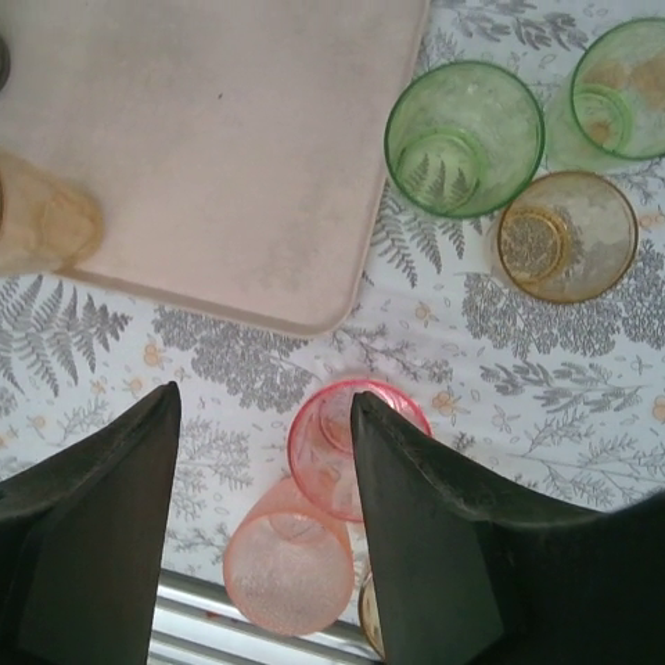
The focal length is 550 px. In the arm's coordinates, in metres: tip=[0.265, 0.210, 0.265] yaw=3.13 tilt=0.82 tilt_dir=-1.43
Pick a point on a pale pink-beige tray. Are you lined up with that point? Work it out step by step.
Pale pink-beige tray: pixel (220, 123)
Going straight down, the gripper lands at: (327, 337)
Offset right in the picture ≈ -0.077 m
Offset up in the picture ≈ 0.155 m
Picture right, in the arm's axes = (cos(yaw), sin(yaw)) = (cos(3.13), sin(3.13)) = (-1.000, 0.012)
Picture up, in the arm's axes = (-sin(yaw), cos(yaw)) = (-0.012, -1.000)
Move = offset right · picture right + offset up · picture up = -0.077 · (-1.000, 0.012) + 0.155 · (-0.012, -1.000) = (0.075, -0.156) m
Goal = tip + move = (0.265, 0.210) + (0.075, -0.156) = (0.340, 0.054) m
Length of the move = √(0.075² + (-0.156)²) = 0.173 m
Lined up (within 0.02 m)? 0.173 ≥ 0.02, so no
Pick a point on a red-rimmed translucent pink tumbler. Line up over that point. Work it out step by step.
Red-rimmed translucent pink tumbler: pixel (288, 571)
Going straight down, the gripper lands at: (327, 337)
Offset right in the picture ≈ -0.015 m
Offset up in the picture ≈ -0.128 m
Picture right, in the arm's axes = (cos(yaw), sin(yaw)) = (cos(3.13), sin(3.13)) = (-1.000, 0.012)
Picture up, in the arm's axes = (-sin(yaw), cos(yaw)) = (-0.012, -1.000)
Move = offset right · picture right + offset up · picture up = -0.015 · (-1.000, 0.012) + (-0.128) · (-0.012, -1.000) = (0.017, 0.128) m
Goal = tip + move = (0.265, 0.210) + (0.017, 0.128) = (0.282, 0.338) m
Length of the move = √(0.017² + 0.128²) = 0.129 m
Lined up before the move (within 0.02 m)? 0.129 ≥ 0.02, so no
